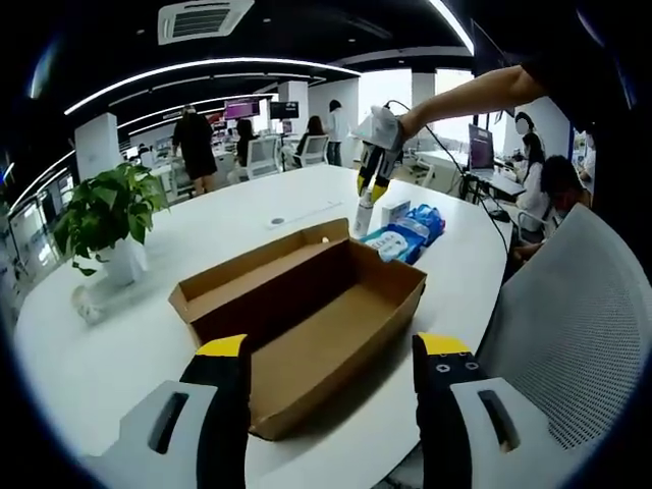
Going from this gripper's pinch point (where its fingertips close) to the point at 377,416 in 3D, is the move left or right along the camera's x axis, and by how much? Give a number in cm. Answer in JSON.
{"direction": "right", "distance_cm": 5.6}

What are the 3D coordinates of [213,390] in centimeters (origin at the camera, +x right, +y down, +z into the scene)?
(-4.4, 5.4, 5.5)

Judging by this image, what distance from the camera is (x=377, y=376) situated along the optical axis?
246 millimetres

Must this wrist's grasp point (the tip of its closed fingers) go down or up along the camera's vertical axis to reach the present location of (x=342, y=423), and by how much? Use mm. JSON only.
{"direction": "down", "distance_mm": 165}

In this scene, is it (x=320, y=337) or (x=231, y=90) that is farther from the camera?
(x=231, y=90)

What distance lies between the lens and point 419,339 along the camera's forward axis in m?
0.102

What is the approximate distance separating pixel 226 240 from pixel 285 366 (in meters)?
0.413

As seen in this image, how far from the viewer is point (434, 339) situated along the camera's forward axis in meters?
0.097

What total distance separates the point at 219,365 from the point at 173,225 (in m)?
0.812

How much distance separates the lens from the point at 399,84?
4270 millimetres

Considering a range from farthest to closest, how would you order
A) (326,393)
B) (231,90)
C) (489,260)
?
1. (231,90)
2. (489,260)
3. (326,393)

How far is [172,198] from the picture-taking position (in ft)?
8.123

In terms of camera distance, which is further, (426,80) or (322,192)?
(426,80)

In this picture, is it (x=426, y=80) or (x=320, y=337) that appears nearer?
(x=320, y=337)

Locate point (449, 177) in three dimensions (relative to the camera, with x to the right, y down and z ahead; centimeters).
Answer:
(163.4, -91.4, 261.4)

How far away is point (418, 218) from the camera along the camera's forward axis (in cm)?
52.4

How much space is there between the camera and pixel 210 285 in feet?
1.173

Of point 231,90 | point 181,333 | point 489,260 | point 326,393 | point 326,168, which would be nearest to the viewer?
point 326,393

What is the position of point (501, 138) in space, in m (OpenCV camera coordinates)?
(3.505, -2.184, 3.048)

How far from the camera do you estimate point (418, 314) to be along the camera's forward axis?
33.7 cm

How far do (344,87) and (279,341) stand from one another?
6964mm

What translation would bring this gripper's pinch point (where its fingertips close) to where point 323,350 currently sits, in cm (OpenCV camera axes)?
(-1.2, 10.5, 15.7)

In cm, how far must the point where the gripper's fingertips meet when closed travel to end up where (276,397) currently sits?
18.6

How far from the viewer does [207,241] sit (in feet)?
1.796

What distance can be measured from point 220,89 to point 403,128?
23.472ft

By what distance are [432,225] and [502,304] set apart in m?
0.274

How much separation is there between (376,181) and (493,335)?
1.260 feet
